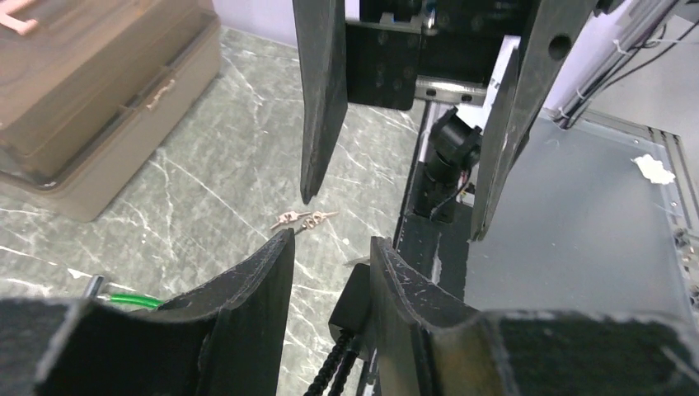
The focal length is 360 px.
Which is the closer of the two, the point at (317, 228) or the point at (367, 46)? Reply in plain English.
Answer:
The point at (367, 46), it seems.
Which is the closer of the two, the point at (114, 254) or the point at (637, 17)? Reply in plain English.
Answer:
The point at (114, 254), it seems.
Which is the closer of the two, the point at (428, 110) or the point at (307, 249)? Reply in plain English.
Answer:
The point at (307, 249), it seems.
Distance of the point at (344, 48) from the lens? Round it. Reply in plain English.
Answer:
Around 17 centimeters.
